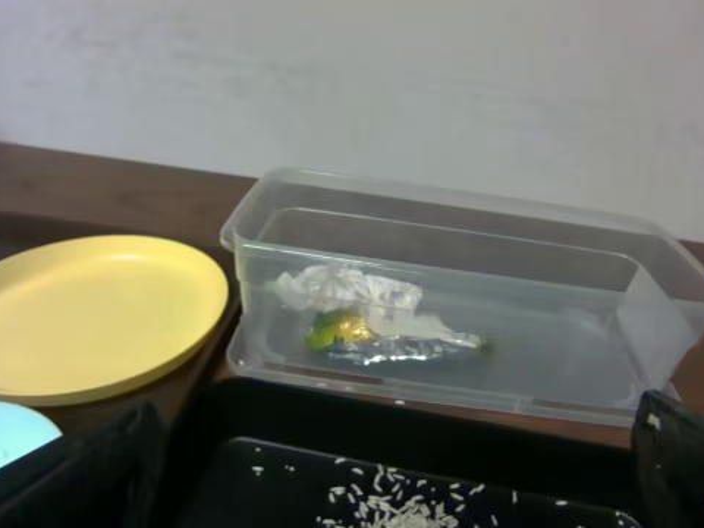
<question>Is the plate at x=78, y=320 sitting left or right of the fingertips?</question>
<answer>Left</answer>
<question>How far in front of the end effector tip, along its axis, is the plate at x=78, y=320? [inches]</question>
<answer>Approximately 8.7in</answer>
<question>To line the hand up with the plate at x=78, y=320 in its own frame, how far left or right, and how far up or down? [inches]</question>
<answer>Left by 9.0in, down by 4.3in</answer>
